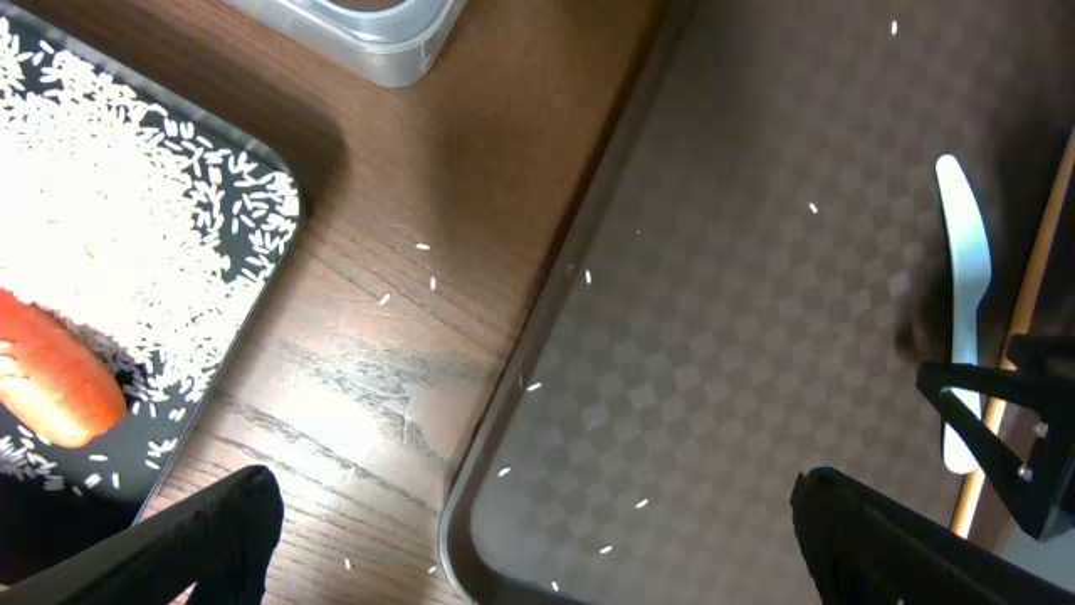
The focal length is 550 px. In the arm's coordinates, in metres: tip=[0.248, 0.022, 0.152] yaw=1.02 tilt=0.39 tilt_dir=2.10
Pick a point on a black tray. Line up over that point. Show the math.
Black tray: pixel (741, 320)
Spot straight below the gripper: (473, 338)
Error right in the picture ≈ 0.131 m
Error up in the picture ≈ 0.007 m
Picture right, in the arm's axes = (cos(yaw), sin(yaw)) = (cos(1.02), sin(1.02)) = (0.523, 0.852)
Picture up, in the arm's axes = (-sin(yaw), cos(yaw)) = (-0.852, 0.523)
Move = error right · picture right + error up · picture up = 0.131 · (0.523, 0.852) + 0.007 · (-0.852, 0.523) = (0.063, 0.115) m
New position = tip + move = (0.248, 0.022) + (0.063, 0.115) = (0.311, 0.137) m
Distance to move = √(0.063² + 0.115²) = 0.131 m
Already lined up (within 0.02 m)? 0.131 ≥ 0.02, so no
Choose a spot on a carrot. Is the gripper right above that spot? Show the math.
Carrot: pixel (61, 394)
Spot straight below the gripper: (473, 338)
Error right in the picture ≈ -0.158 m
Error up in the picture ≈ -0.015 m
Picture right, in the arm's axes = (cos(yaw), sin(yaw)) = (cos(1.02), sin(1.02)) = (0.523, 0.852)
Picture up, in the arm's axes = (-sin(yaw), cos(yaw)) = (-0.852, 0.523)
Move = error right · picture right + error up · picture up = -0.158 · (0.523, 0.852) + (-0.015) · (-0.852, 0.523) = (-0.070, -0.142) m
New position = tip + move = (0.248, 0.022) + (-0.070, -0.142) = (0.178, -0.120) m
Distance to move = √((-0.070)² + (-0.142)²) = 0.158 m
Lined up (within 0.02 m)? 0.158 ≥ 0.02, so no
